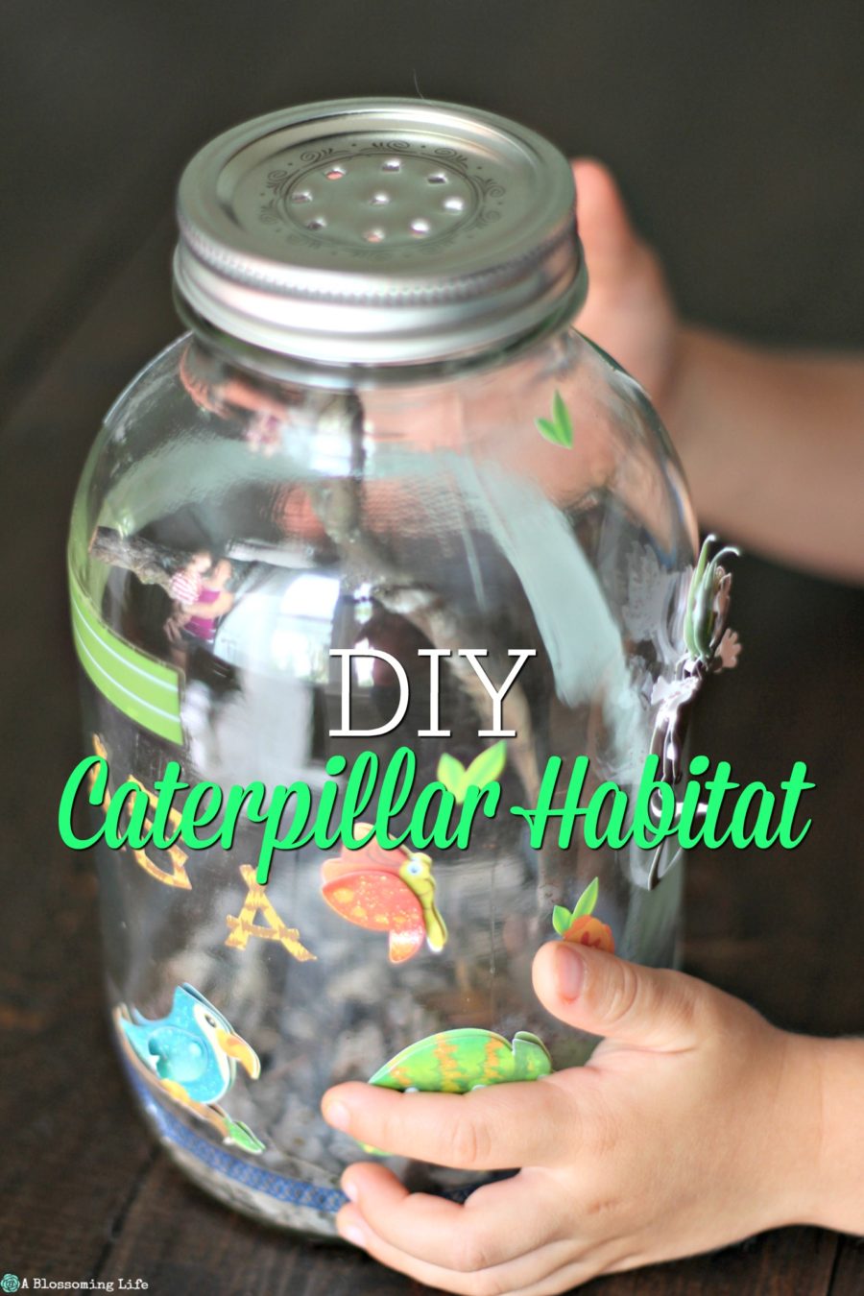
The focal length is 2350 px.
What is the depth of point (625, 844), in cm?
49.8
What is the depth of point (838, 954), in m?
0.544
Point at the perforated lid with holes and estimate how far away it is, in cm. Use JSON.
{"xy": [375, 230], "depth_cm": 43.6}
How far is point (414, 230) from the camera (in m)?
0.437
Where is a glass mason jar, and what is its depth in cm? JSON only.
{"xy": [356, 629], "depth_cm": 45.6}
